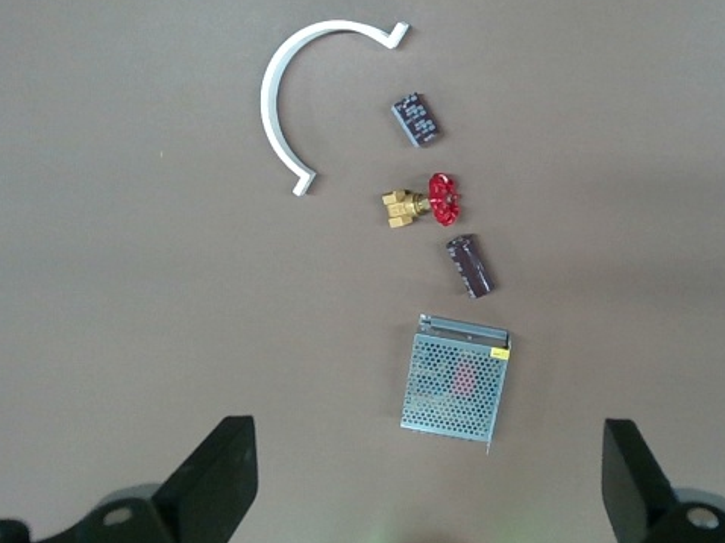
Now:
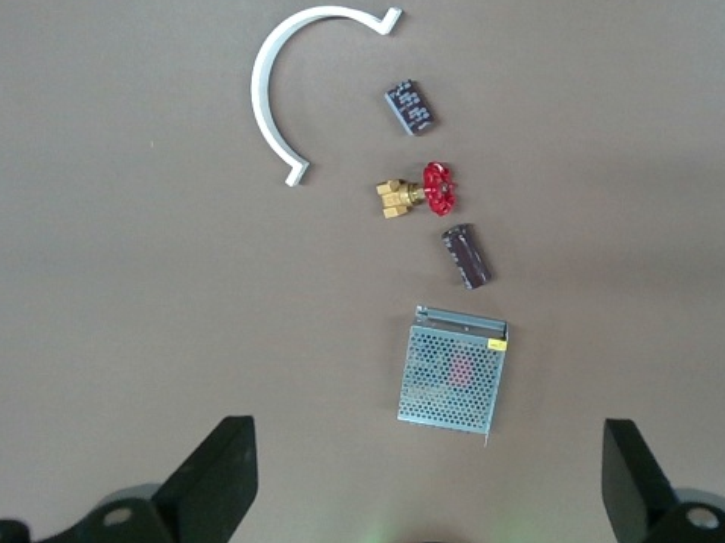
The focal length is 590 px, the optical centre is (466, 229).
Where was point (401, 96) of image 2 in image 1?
[407, 108]
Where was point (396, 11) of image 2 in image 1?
[404, 26]
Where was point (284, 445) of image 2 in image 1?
[287, 452]
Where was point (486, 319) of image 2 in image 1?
[488, 328]
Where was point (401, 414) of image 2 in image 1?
[404, 422]
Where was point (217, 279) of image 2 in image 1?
[224, 287]
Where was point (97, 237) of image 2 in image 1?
[106, 244]
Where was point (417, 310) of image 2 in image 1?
[421, 318]
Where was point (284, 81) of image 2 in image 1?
[293, 93]
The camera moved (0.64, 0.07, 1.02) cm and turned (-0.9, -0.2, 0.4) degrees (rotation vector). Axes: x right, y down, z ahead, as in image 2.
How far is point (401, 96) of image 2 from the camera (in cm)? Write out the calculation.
Match in image 1: (407, 108)
Lens distortion: small
Without the rotation = (407, 108) rotated by (0.9, 0.2, -0.4) degrees = (408, 99)
Parallax in x = 408 - 401 = 7 px, too small to triangulate
Estimated depth: about 55.2 cm
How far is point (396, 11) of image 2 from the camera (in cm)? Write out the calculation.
Match in image 1: (404, 26)
Lens distortion: small
Without the rotation = (404, 26) rotated by (0.9, 0.2, -0.4) degrees = (404, 16)
Parallax in x = 404 - 396 = 8 px, too small to triangulate
Estimated depth: about 54.5 cm
